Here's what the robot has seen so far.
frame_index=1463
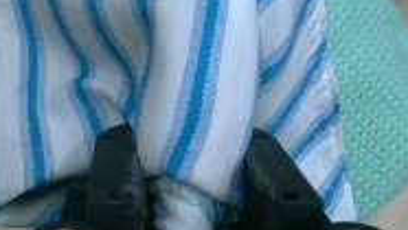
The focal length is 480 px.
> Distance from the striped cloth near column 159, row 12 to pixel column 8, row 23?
Somewhere around 3.4 cm.
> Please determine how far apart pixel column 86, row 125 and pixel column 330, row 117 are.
About 5.0 cm, straight-line.
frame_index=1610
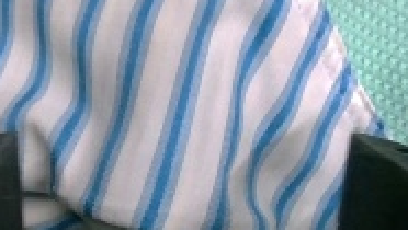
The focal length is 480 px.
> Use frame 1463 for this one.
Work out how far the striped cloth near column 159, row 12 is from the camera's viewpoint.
The camera is 8.6 cm from the striped cloth near column 159, row 12.
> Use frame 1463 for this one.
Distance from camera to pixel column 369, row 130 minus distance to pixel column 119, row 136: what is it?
2.3 cm, approximately.
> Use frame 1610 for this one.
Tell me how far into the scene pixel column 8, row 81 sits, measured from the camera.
Maybe 10.6 cm.
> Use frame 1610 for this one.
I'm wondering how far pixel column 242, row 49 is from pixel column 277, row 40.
About 0.8 cm, straight-line.
